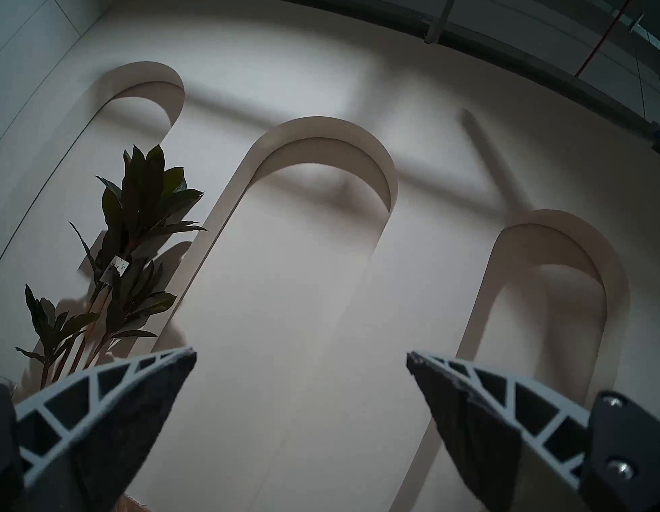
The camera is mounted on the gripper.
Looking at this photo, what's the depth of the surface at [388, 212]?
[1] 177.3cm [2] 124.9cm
1
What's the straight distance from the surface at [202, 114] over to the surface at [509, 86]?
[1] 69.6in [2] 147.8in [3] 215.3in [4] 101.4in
1
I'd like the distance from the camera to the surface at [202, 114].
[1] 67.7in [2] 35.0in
1
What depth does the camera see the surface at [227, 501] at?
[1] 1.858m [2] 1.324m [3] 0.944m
2
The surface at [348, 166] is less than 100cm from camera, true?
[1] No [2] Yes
1
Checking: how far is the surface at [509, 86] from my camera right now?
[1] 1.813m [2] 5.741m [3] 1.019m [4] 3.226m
1
